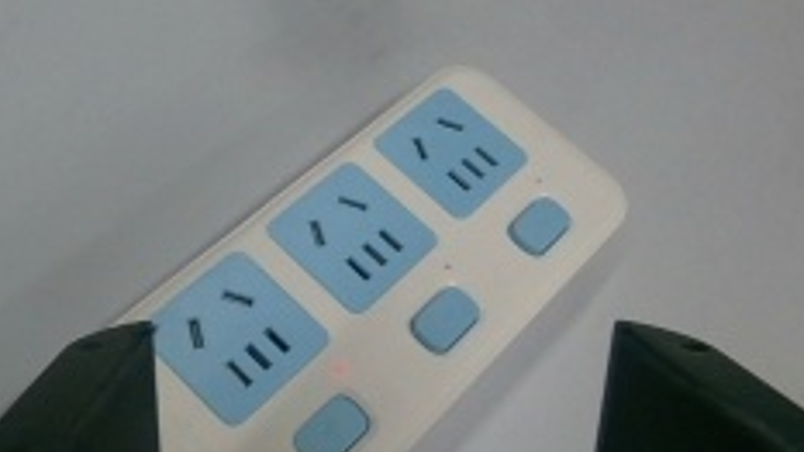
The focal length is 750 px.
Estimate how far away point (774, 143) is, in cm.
27.3
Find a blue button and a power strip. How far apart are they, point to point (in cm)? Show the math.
Blue button: pixel (336, 426), depth ≈ 17.6 cm
Power strip: pixel (346, 312), depth ≈ 18.8 cm
Difference across the image ≈ 2.7 cm
Depth difference = 18.8 - 17.6 = 1.2 cm
Total distance = √(difference across the image² + depth difference²) = √(2.7² + 1.2²) = 3.0 cm
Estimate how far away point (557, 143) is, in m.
0.221
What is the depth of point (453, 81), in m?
0.225
